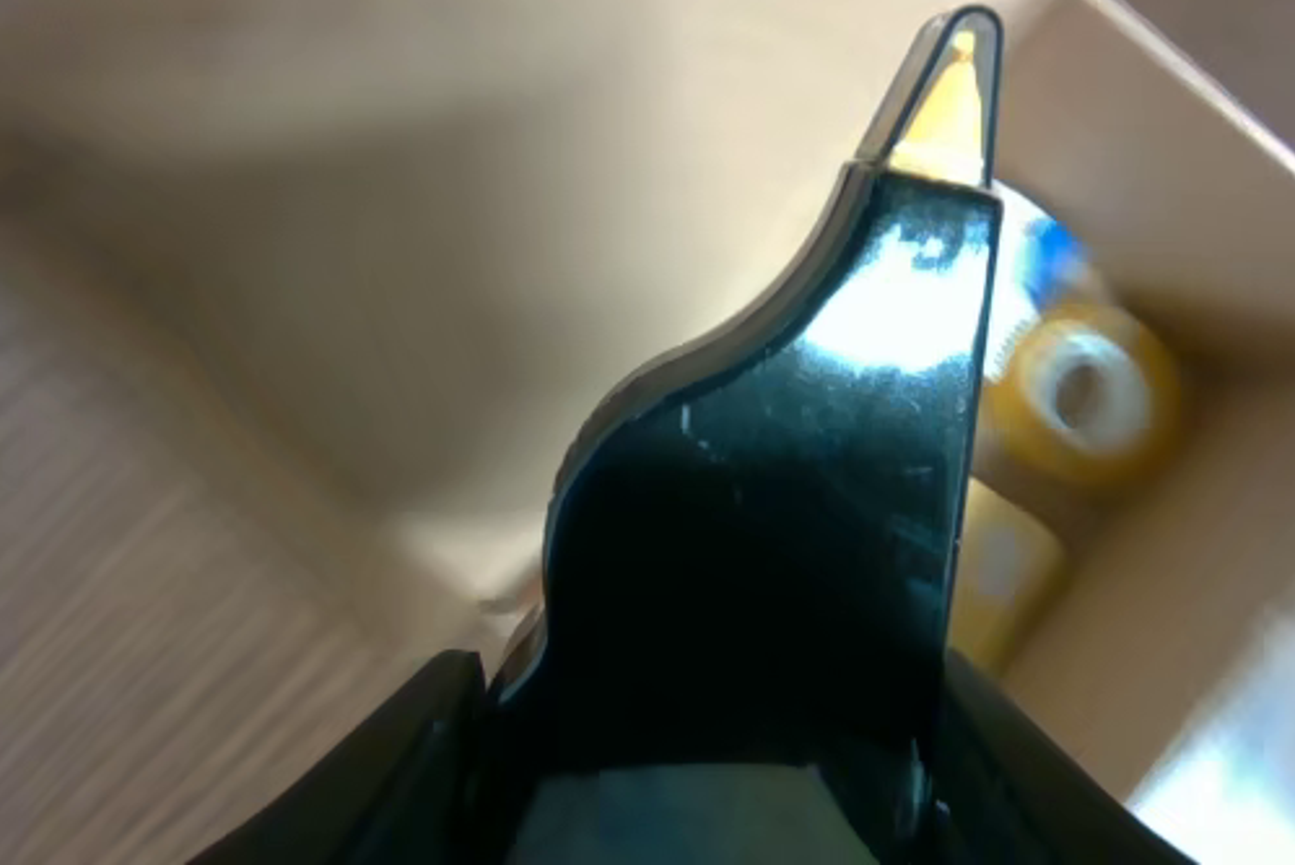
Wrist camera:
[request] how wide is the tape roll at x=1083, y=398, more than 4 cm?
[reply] yep
